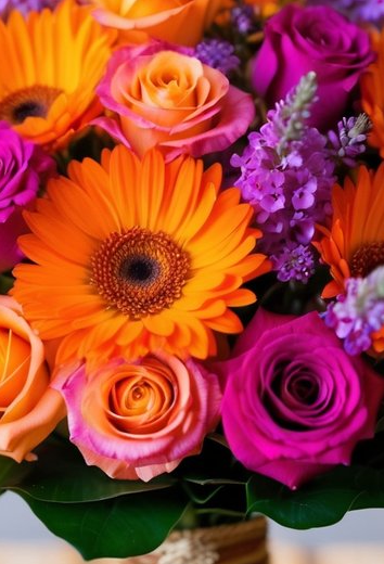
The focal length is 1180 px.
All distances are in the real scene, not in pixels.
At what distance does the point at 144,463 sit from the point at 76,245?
0.38 feet

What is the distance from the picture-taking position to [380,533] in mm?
2378

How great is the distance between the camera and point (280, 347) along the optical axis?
572 mm

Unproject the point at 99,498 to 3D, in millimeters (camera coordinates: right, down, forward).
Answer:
(-47, 109, 599)

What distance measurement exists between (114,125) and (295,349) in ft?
0.49

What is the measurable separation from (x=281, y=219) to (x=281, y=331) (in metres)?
0.06

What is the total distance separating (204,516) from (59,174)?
23 centimetres

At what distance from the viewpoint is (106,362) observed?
0.58m

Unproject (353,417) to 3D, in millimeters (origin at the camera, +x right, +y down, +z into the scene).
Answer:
(75, 63, 551)

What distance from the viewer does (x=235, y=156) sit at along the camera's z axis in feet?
1.91

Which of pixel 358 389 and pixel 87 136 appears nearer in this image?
pixel 358 389

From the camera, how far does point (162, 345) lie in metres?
0.57

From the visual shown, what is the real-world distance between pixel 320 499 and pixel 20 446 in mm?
151

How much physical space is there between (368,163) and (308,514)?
0.20 metres

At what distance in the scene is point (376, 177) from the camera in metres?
0.61

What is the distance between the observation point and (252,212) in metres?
0.58

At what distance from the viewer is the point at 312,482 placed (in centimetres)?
61

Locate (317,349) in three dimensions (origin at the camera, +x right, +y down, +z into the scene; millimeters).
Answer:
(60, 33, 569)

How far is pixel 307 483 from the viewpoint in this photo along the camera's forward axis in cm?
61
